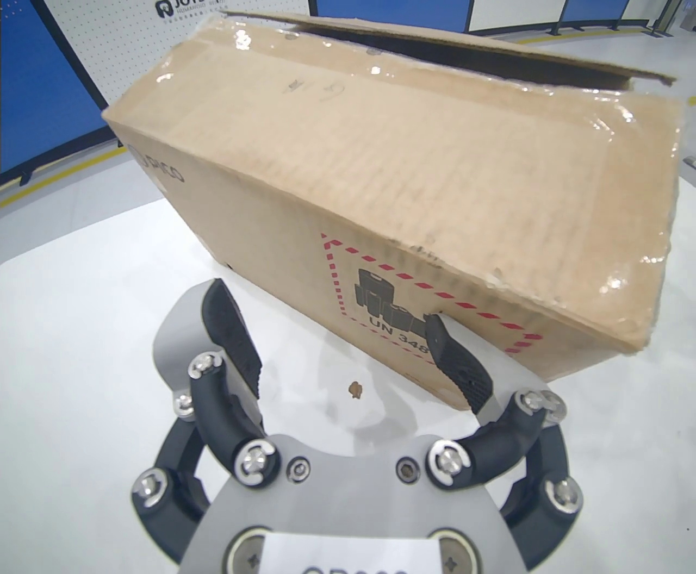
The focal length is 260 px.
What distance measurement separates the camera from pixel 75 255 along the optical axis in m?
0.319

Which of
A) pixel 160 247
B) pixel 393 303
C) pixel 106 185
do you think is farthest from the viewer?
pixel 106 185

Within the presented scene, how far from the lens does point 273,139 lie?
0.372 feet

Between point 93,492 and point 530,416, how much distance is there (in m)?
0.318

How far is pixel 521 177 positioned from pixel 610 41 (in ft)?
17.014

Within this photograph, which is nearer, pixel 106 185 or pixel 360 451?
pixel 360 451

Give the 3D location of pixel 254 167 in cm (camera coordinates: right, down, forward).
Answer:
(-4.3, -5.1, 10.9)

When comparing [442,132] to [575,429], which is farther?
[575,429]

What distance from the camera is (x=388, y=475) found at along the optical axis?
0.191 feet

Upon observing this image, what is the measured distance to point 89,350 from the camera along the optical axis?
0.828ft

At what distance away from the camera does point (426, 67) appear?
12.2 cm

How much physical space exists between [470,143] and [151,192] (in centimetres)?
177.3

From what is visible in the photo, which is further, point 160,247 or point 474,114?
point 160,247

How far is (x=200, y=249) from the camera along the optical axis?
12.46 inches

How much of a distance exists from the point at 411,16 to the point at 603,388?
114.67 inches

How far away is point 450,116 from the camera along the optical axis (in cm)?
10.7

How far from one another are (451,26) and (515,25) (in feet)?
2.893

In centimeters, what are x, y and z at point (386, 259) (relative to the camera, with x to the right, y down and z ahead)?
(1.2, -1.1, 10.0)

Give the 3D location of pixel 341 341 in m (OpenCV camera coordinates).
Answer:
(-0.012, 0.050, 0.243)

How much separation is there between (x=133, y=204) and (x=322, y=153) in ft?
5.631

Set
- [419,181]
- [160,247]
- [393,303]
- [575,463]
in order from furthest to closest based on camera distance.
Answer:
1. [160,247]
2. [575,463]
3. [393,303]
4. [419,181]

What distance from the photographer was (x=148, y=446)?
20.7 cm

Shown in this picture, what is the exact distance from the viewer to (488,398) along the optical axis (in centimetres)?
7.9
